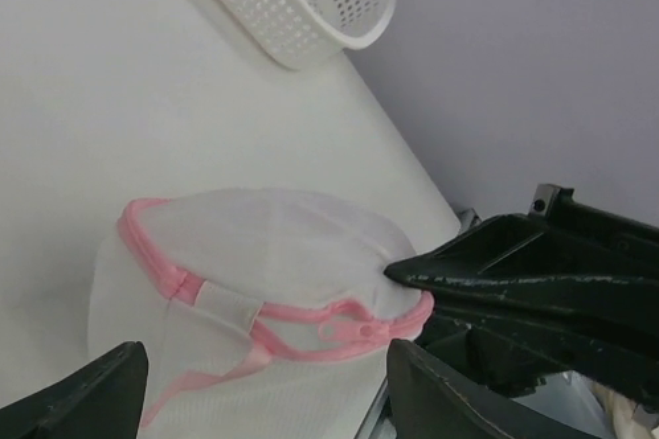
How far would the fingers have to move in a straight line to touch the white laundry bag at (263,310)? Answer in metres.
0.046 m
